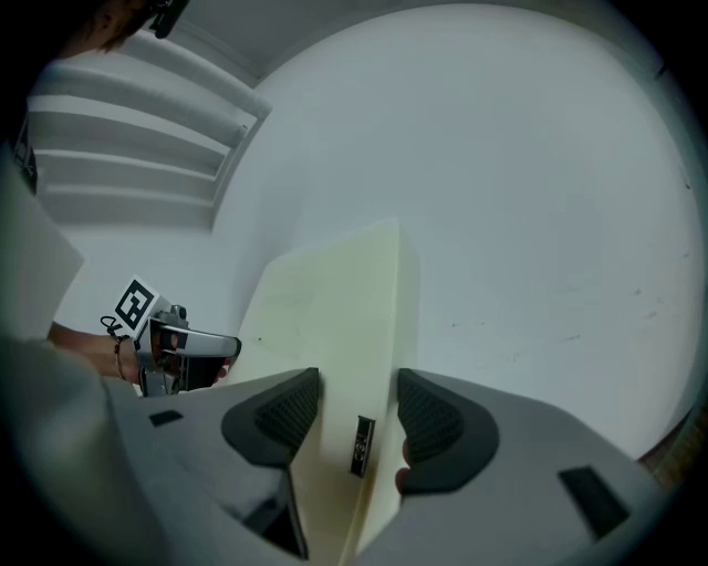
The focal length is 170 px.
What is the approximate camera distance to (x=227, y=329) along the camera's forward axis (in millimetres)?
698

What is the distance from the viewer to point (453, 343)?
313 mm

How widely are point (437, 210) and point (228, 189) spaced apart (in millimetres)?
899

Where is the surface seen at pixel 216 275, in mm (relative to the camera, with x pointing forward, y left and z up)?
(706, 707, 44)

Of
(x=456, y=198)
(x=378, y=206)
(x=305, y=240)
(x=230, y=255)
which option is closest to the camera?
(x=456, y=198)

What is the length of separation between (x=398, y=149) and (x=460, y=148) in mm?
142

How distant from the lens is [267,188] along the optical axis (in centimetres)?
51.1

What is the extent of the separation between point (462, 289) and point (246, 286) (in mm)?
706

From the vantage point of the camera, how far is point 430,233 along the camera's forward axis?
0.319 m

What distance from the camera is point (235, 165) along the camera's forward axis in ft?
1.989

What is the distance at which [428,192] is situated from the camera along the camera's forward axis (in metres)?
0.312

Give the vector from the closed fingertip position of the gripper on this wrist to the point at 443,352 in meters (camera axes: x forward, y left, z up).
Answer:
(0.216, -0.196, -0.093)

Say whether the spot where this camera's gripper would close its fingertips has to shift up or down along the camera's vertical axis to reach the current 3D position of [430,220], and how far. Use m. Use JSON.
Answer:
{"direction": "up", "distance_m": 0.186}

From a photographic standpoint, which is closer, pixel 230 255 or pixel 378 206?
pixel 378 206

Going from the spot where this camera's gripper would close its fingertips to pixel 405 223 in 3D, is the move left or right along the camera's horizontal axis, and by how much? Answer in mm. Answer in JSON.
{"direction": "right", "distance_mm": 114}

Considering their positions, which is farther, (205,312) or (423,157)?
(205,312)

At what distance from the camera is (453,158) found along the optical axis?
28.1 cm

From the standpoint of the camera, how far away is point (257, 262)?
0.548 m

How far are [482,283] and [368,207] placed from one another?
29.6 centimetres

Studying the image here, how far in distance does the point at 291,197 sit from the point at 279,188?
7.9 cm

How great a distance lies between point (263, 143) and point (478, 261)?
0.861 metres

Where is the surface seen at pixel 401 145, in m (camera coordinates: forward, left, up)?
(0.323, -0.108, 0.332)

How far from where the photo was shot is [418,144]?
12.05 inches

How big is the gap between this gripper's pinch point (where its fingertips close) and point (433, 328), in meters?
0.284

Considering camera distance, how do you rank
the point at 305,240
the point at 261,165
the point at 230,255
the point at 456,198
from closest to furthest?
the point at 456,198 < the point at 305,240 < the point at 261,165 < the point at 230,255

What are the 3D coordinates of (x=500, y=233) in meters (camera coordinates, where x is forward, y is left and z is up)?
(0.260, -0.285, 0.100)

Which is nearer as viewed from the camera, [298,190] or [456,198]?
[456,198]
